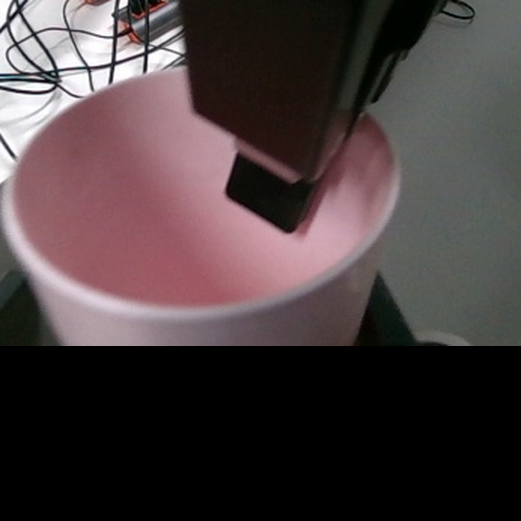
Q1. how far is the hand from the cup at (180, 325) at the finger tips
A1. The cup at (180, 325) sits 7.7cm from the gripper's fingertips.

